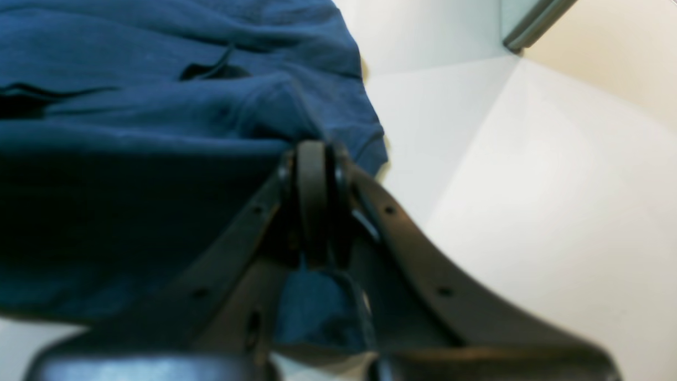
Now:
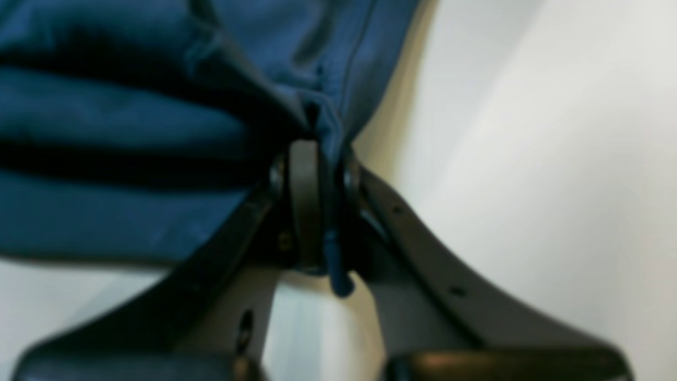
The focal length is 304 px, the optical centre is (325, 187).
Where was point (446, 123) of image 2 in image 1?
hidden
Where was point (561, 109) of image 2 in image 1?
[483, 226]
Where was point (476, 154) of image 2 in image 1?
hidden
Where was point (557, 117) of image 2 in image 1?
[480, 231]
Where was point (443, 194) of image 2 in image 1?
hidden
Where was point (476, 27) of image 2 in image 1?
[426, 169]
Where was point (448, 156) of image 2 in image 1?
hidden
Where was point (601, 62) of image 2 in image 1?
[508, 196]
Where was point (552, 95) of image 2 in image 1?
[477, 216]
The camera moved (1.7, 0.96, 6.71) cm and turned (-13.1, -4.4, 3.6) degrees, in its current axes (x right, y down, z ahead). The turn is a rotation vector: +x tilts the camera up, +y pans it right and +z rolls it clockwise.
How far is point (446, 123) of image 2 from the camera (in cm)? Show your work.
In image 1: hidden, so can't triangulate
Depth ~ 14.8 cm
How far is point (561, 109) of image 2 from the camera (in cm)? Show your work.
In image 1: (483, 226)
Lens distortion: small
Without the rotation = (483, 226) rotated by (13.1, 4.4, -3.6) degrees = (514, 145)
Disparity in x = 514 - 561 = -47 px
Pixels from centre = 514 - 325 = 189 px
Depth = (focal length * move right - pixels from centre * move ahead) / disparity = (304 * 1.7 - 189 * 6.71) / (-47) = (516.8 - 1268.19) / (-47) = -751.39 / (-47) = 16.0 cm
